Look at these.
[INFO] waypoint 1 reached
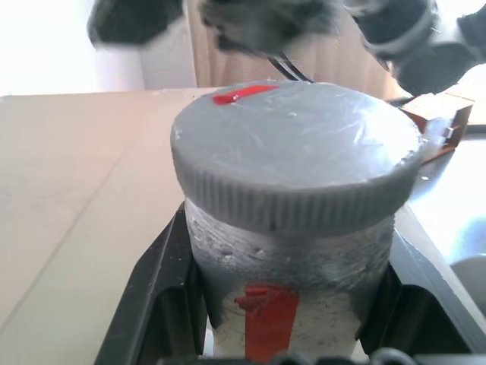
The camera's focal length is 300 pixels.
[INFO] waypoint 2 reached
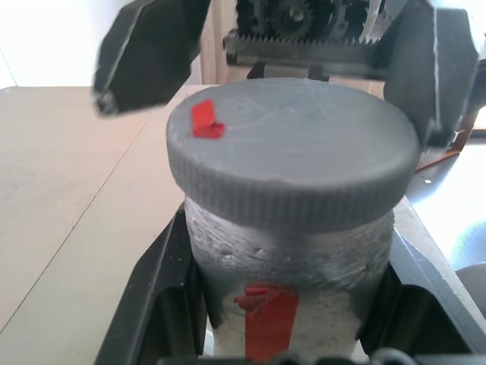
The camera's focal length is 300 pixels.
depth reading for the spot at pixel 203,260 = 6.2 cm
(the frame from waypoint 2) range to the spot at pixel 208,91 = 7.0 cm
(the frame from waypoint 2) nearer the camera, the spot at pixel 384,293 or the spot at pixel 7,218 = the spot at pixel 384,293
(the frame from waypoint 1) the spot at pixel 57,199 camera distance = 36.9 cm
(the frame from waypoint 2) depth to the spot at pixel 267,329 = 6.4 cm
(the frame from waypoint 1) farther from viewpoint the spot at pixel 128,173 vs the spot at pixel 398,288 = the spot at pixel 128,173
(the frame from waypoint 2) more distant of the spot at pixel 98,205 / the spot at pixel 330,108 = the spot at pixel 98,205
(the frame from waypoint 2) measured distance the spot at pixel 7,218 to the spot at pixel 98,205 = 9.7 cm
